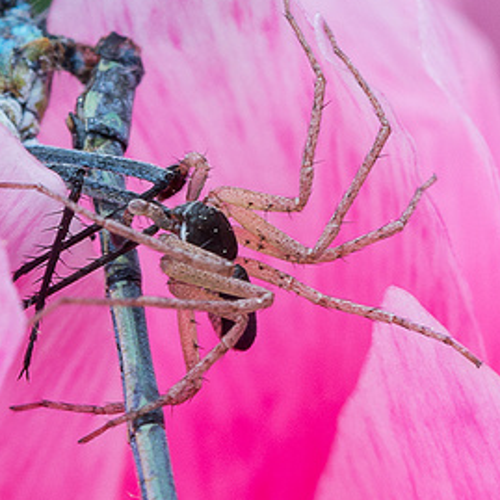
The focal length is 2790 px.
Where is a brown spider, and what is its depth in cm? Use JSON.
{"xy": [240, 248], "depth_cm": 6.8}
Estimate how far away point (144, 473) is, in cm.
6.1
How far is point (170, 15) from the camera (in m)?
0.062
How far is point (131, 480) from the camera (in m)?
0.062
